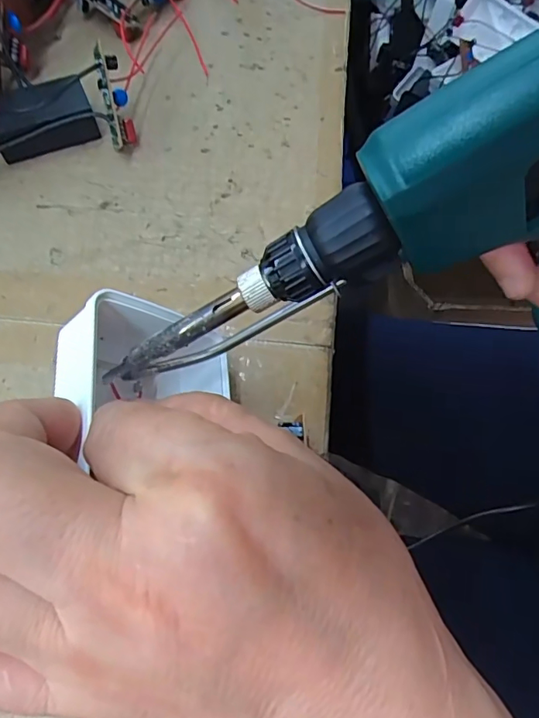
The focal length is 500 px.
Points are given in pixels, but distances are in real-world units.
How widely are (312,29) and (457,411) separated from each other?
0.887ft

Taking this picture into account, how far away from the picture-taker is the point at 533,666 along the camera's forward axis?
28.6cm

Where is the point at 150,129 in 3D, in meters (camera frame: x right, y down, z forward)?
(-0.061, -0.119, 0.259)

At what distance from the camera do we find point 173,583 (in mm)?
91

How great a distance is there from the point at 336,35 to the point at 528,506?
330 millimetres

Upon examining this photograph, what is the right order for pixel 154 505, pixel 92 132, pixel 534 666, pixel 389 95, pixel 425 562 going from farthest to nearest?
pixel 389 95 > pixel 425 562 > pixel 534 666 > pixel 92 132 > pixel 154 505

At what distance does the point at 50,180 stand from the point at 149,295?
0.09 metres

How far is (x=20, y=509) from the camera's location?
0.09 m

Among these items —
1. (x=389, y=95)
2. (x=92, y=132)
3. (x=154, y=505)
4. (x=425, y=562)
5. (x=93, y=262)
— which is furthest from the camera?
(x=389, y=95)

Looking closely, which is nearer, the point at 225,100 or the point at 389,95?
the point at 225,100

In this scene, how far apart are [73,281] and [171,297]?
0.147ft

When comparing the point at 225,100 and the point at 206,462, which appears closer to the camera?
the point at 206,462

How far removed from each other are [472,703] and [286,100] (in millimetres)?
269

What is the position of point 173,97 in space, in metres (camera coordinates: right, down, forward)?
(-0.052, -0.141, 0.271)

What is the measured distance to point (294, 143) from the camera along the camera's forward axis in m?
0.25

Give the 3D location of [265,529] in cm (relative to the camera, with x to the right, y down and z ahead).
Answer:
(-0.1, 3.3, 9.7)

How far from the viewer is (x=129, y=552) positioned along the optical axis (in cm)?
9.1

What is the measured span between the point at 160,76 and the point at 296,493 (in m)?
0.26

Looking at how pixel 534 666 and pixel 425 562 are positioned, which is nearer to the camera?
pixel 534 666

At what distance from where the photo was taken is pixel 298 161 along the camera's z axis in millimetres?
249

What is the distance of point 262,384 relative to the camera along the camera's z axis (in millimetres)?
197

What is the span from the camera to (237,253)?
0.23 metres

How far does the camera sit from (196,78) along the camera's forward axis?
276 mm
